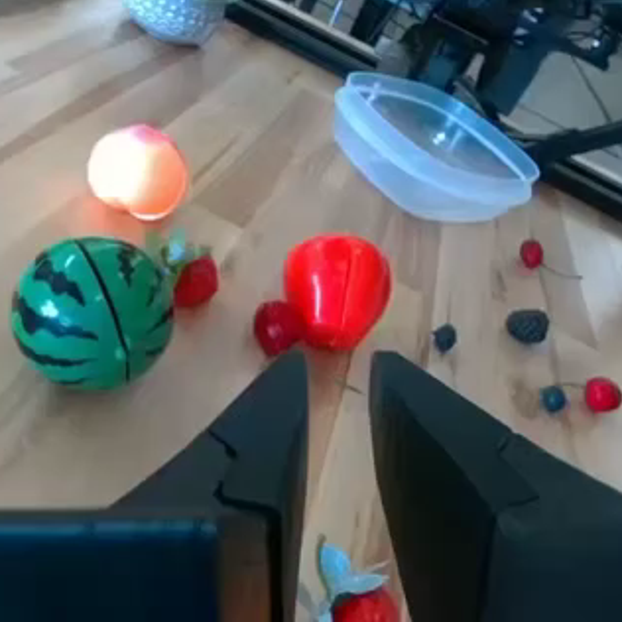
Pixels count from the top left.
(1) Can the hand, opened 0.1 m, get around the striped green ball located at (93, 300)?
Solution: Yes.
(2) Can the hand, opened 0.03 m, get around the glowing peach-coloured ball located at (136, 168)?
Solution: No.
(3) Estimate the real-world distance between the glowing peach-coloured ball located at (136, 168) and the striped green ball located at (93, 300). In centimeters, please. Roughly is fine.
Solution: 13 cm.
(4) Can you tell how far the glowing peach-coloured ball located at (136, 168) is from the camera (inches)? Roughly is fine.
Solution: 13 in.
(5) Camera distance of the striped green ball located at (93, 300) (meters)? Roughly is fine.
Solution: 0.23 m.
